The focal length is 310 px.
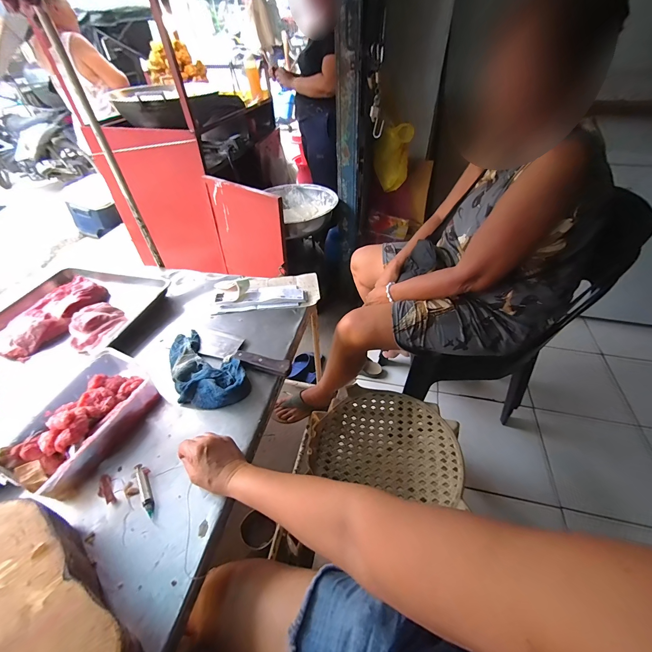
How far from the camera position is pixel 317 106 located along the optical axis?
161.2 cm

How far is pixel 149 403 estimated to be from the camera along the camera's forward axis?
2.003 feet

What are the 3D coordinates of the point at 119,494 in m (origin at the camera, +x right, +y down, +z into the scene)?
(-0.348, 0.284, 0.514)

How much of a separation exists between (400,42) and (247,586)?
1830 mm

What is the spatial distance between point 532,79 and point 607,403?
4.529 ft

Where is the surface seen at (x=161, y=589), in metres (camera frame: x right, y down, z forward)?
(-0.227, 0.363, 0.422)

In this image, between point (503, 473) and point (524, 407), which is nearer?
point (503, 473)

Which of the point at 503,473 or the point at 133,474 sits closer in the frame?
the point at 133,474

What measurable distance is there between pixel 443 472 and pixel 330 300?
1.349 meters

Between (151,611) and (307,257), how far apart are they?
1.465 metres

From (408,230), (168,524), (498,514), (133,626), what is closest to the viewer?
(133,626)

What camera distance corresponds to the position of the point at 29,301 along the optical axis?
939 mm

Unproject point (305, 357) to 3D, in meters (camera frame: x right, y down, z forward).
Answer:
(-0.103, 0.161, 1.553)

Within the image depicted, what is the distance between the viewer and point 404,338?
81.7cm

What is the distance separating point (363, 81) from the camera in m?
1.126

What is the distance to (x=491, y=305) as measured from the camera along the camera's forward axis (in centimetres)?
78.9

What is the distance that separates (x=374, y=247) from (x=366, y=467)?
2.373 ft

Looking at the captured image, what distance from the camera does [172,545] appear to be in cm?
45.8

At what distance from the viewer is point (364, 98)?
116.6 centimetres

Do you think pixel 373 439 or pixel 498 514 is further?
pixel 498 514

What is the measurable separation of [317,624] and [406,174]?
64.93 inches

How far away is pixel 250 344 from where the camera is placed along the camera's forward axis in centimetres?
73.2

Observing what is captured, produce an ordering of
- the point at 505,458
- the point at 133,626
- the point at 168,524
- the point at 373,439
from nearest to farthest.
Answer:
the point at 133,626 < the point at 168,524 < the point at 373,439 < the point at 505,458
